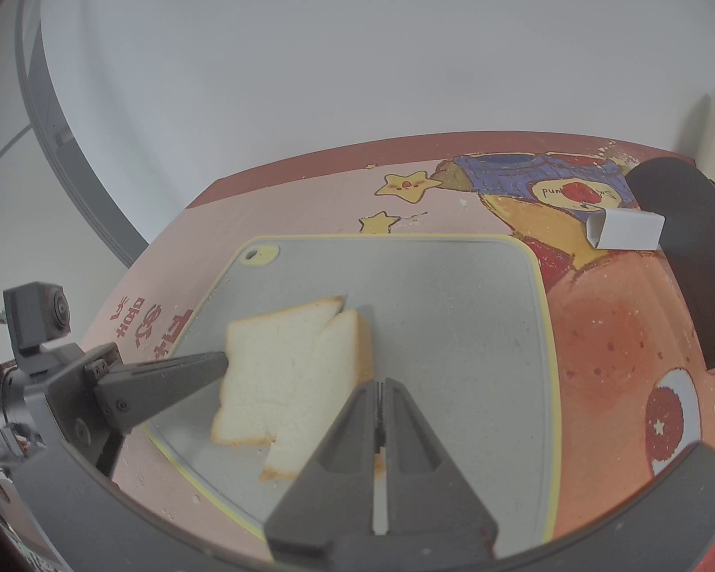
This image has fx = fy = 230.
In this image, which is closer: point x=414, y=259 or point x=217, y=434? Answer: point x=217, y=434
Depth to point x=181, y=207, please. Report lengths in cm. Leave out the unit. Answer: 61.3
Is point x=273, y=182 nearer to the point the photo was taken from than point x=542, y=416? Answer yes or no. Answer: No.
